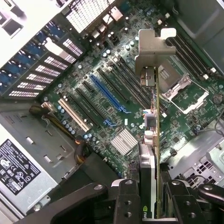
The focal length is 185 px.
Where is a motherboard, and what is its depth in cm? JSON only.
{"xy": [129, 140], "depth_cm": 38.9}
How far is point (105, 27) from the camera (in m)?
0.356
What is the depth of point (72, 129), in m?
0.386
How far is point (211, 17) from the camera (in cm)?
28.7
